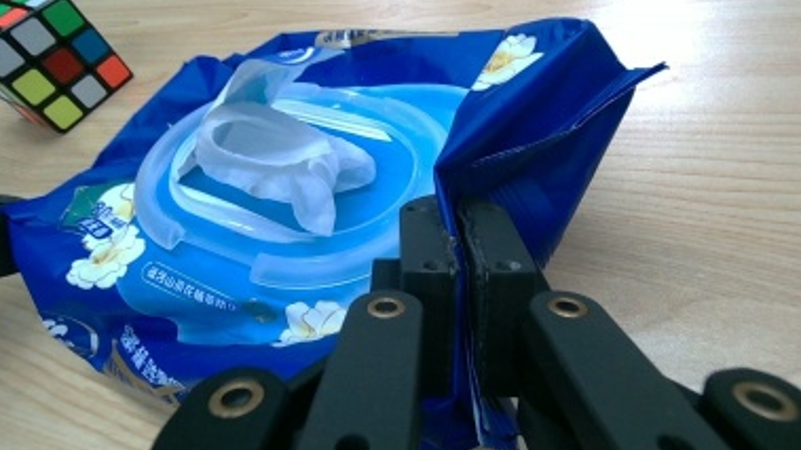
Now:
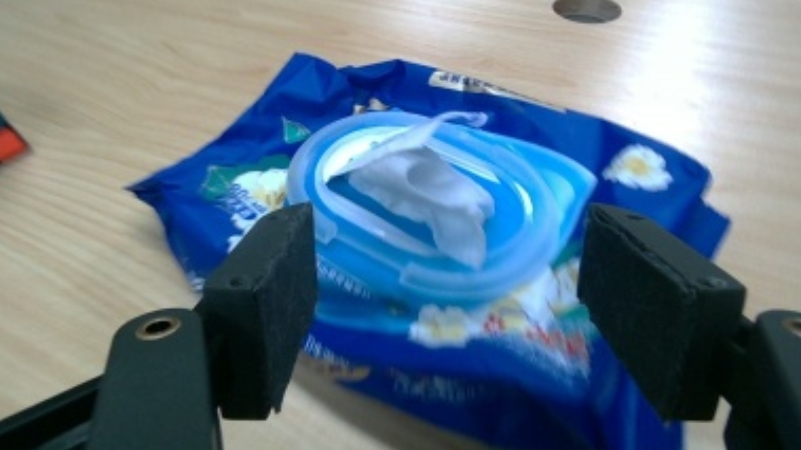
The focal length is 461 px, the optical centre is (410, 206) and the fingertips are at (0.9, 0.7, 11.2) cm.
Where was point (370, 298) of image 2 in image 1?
[232, 308]
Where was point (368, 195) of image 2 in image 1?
[227, 183]
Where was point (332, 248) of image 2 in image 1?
[181, 254]
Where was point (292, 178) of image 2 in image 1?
[140, 181]
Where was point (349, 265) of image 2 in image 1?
[201, 271]
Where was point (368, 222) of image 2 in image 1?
[224, 215]
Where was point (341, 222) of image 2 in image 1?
[193, 221]
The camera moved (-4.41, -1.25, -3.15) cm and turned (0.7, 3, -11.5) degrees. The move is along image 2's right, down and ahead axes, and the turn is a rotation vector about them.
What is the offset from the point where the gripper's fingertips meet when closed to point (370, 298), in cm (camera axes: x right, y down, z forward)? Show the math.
In image 1: (232, 308)
Lens distortion: small
Corrected for the turn = (232, 308) rotated by (-0.7, -3, 11.5) degrees = (185, 275)
Shift in x = 185 − 370 = -185 px
Pixels from centre = 185 − 410 = -225 px
Depth = (focal length × move right − pixels from centre × move ahead) ÷ shift = (461 × (-4.41) − (-225) × (-3.15)) ÷ (-185) = (-2033.01 − 708.75) ÷ (-185) = -2741.76 ÷ (-185) = 14.8 cm
Right of the camera = (x − centre x) × depth ÷ focal length = (370 − 410) × 14.8 ÷ 461 = -1.3 cm
Down from the camera = (y − centre y) × depth ÷ focal length = (298 − 206) × 14.8 ÷ 461 = 3.0 cm
From the fingertips = (right, down, depth) − fingertips = (-1.3, 3.0, 14.8) − (0.9, 0.7, 11.2) = (-2.2, 2.3, 3.6) cm
Would closing now pinch that exact spot? no
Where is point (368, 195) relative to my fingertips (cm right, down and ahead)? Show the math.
In image 1: (227, 183)
Lens distortion: small
Corrected for the turn = (227, 183) rotated by (-0.7, -3, 11.5) degrees = (207, 149)
Shift in x = 207 − 368 = -161 px
Pixels from centre = 207 − 410 = -203 px
Depth = (focal length × move right − pixels from centre × move ahead) ÷ shift = (461 × (-4.41) − (-203) × (-3.15)) ÷ (-161) = (-2033.01 − 639.45) ÷ (-161) = -2672.46 ÷ (-161) = 16.6 cm
Right of the camera = (x − centre x) × depth ÷ focal length = (368 − 410) × 16.6 ÷ 461 = -1.5 cm
Down from the camera = (y − centre y) × depth ÷ focal length = (195 − 206) × 16.6 ÷ 461 = -0.4 cm
From the fingertips = (right, down, depth) − fingertips = (-1.5, -0.4, 16.6) − (0.9, 0.7, 11.2) = (-2.4, -1.1, 5.4) cm
Would closing now pinch that exact spot? no
